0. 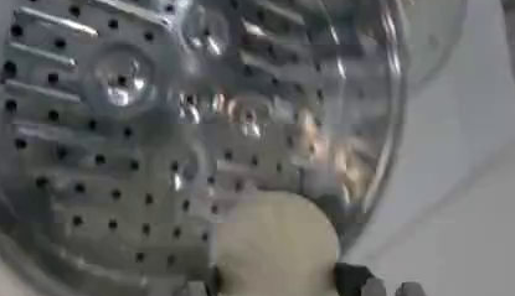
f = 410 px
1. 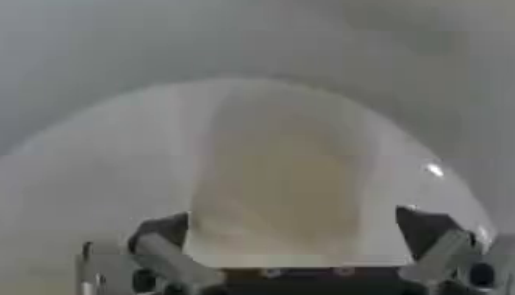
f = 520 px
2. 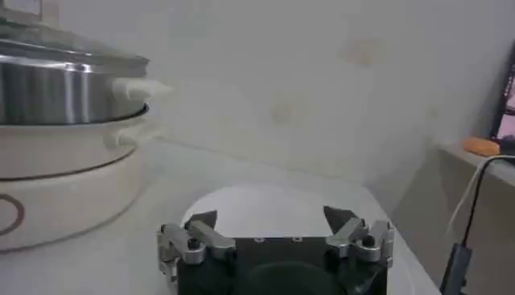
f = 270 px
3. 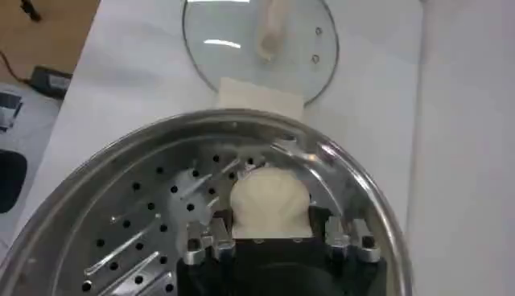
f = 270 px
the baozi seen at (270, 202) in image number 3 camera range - 18.8 cm.
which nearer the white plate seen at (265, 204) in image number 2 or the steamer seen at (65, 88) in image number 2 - The steamer.
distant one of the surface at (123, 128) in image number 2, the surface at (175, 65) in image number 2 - The surface at (175, 65) in image number 2.
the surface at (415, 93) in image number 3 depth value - 52.3 cm.
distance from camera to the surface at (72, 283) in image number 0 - 22.6 cm.
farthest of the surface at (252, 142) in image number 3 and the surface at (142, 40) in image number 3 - The surface at (142, 40) in image number 3.
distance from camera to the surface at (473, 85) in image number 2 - 59.7 cm.
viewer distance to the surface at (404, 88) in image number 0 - 31.0 cm.
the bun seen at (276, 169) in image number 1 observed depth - 24.9 cm.
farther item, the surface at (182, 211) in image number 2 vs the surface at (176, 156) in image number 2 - The surface at (176, 156) in image number 2.
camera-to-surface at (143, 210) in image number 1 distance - 24.2 cm.
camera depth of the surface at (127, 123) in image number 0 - 29.4 cm.
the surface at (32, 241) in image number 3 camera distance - 17.7 cm.
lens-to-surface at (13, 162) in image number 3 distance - 72.6 cm.
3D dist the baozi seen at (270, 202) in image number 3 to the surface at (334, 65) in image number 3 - 37.2 cm.
